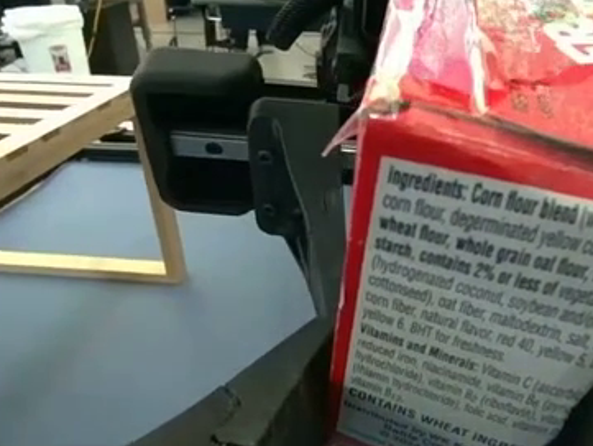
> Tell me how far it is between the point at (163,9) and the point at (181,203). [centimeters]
Roughly 547.3 cm.
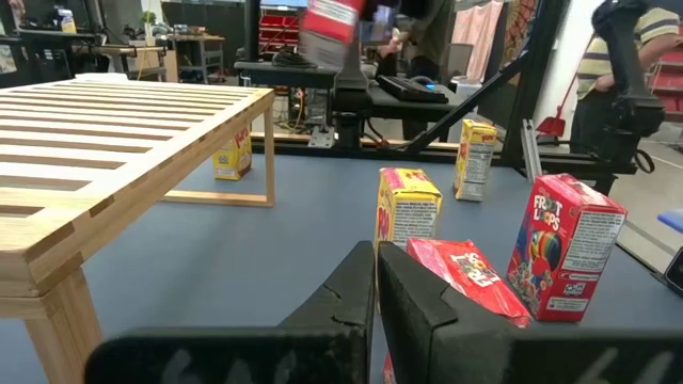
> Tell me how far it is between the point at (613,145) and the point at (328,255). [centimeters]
Roughly 73.3 cm.
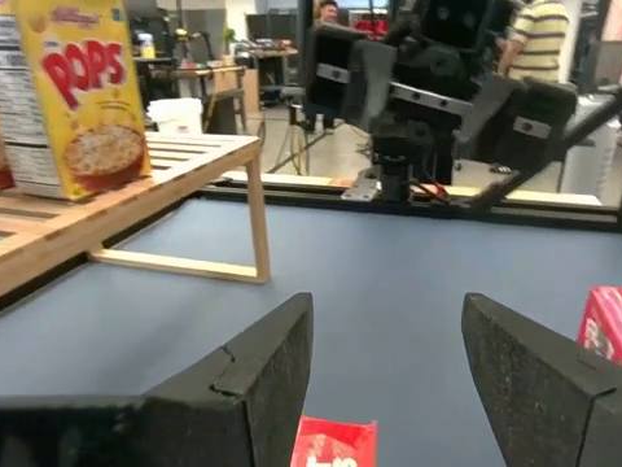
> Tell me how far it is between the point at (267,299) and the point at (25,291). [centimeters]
Roughly 27.8 cm.
